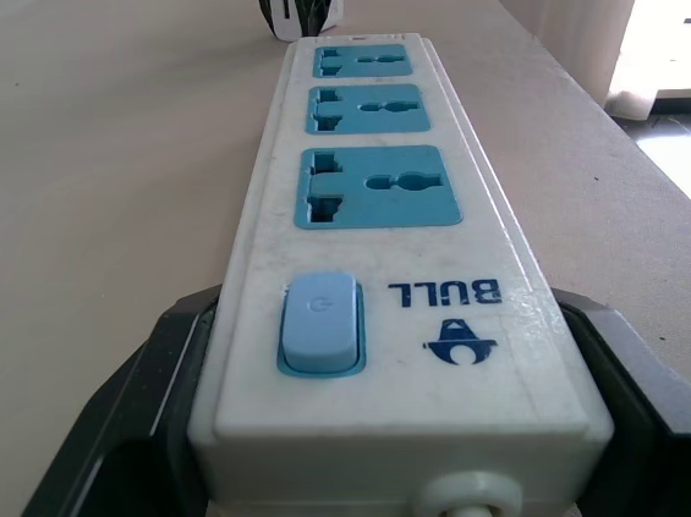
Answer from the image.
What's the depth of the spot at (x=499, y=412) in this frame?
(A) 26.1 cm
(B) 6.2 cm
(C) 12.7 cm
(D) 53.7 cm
B

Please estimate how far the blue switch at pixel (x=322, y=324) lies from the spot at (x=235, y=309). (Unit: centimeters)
1.5 cm

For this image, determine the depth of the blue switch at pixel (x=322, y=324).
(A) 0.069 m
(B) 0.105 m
A

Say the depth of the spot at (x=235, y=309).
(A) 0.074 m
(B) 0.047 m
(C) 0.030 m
A

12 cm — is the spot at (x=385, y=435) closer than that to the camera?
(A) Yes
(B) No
A

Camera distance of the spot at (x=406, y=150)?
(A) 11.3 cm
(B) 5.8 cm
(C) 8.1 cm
A

